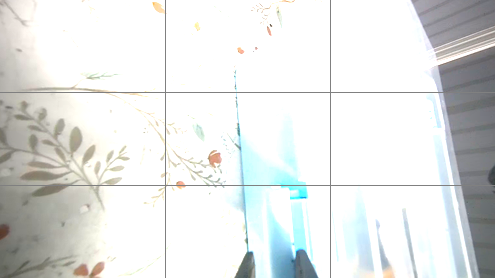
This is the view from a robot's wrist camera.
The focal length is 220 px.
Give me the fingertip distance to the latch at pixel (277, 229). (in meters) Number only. 0.013
